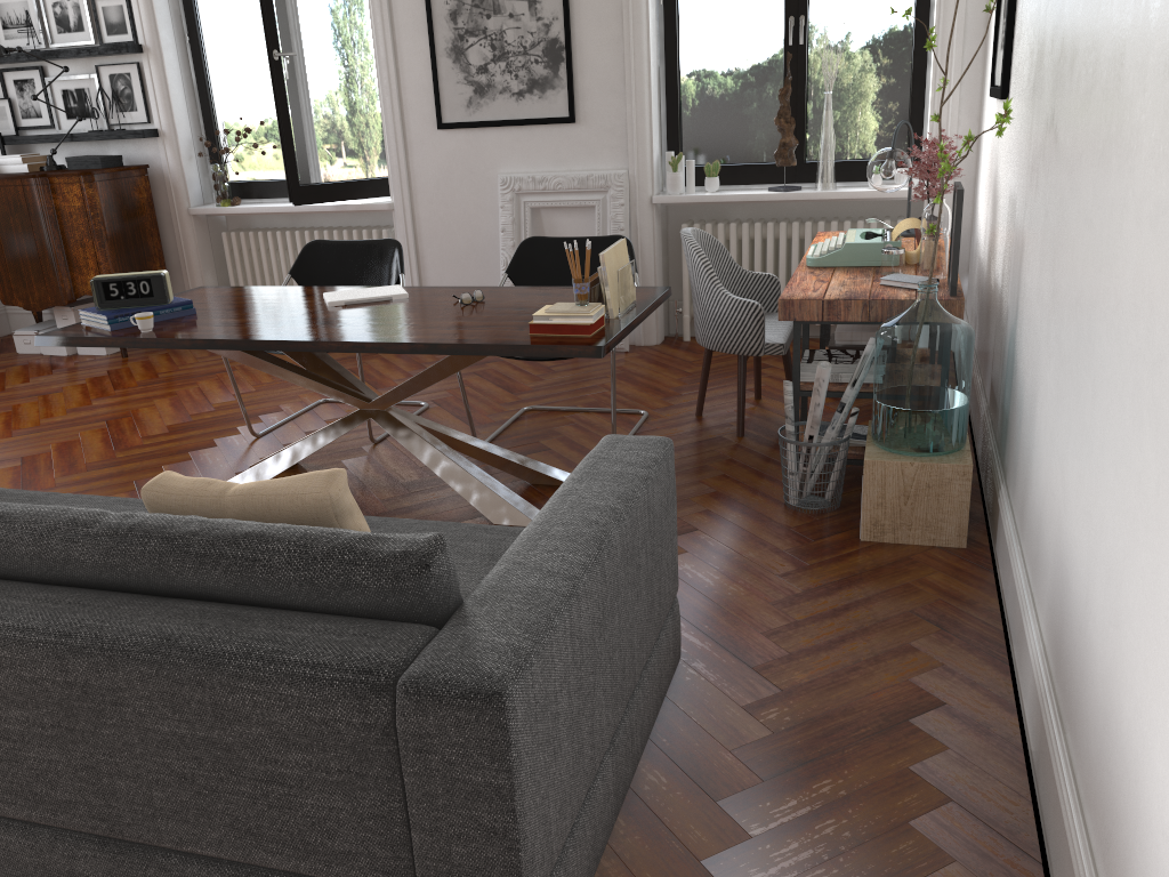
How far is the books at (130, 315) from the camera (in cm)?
398.5
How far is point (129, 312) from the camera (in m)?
3.971
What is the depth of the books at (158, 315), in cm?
400.7
